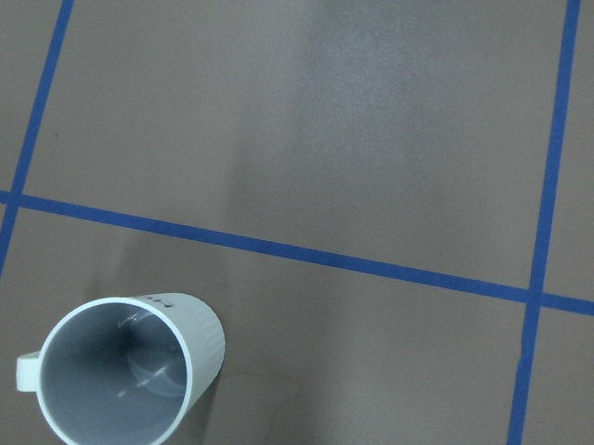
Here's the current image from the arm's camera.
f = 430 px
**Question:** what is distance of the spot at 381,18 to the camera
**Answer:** About 13.4 inches.

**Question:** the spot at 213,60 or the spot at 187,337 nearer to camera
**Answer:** The nearer one is the spot at 187,337.

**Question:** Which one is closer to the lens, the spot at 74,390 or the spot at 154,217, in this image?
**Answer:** Closer: the spot at 74,390

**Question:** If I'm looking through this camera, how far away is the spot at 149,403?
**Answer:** The spot at 149,403 sits about 11.7 inches away.

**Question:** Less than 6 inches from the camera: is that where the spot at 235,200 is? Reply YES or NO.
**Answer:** NO

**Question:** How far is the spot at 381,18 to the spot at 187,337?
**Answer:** About 11.0 inches.

